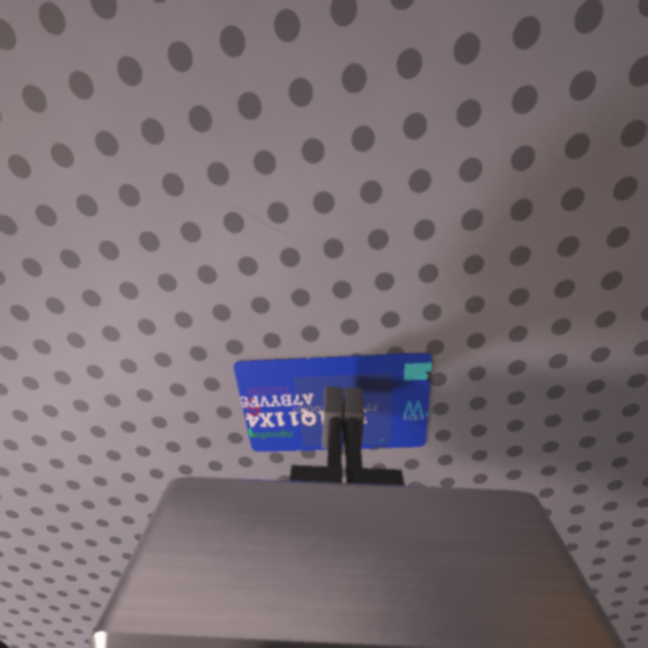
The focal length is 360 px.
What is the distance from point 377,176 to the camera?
12.1cm

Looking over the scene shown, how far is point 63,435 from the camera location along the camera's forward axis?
18.1 cm

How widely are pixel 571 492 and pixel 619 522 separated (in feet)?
0.133

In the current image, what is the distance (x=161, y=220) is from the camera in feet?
0.427

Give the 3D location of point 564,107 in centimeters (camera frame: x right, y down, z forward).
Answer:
(7.4, -6.7, 11.0)

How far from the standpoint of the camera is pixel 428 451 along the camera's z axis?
17.7cm

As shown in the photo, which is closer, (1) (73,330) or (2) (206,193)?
(2) (206,193)

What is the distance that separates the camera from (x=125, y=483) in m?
0.195

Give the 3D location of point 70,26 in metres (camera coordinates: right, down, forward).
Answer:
(-0.075, -0.088, 0.105)

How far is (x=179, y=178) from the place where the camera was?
12.3cm

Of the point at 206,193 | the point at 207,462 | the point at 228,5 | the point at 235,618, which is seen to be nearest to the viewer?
the point at 235,618

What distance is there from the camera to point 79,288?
0.471 ft

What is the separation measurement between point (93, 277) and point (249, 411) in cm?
8.6

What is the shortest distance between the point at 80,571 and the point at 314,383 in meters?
0.220

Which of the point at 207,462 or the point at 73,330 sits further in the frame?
the point at 207,462

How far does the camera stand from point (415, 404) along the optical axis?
0.163 meters

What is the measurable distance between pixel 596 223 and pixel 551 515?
15.9 centimetres
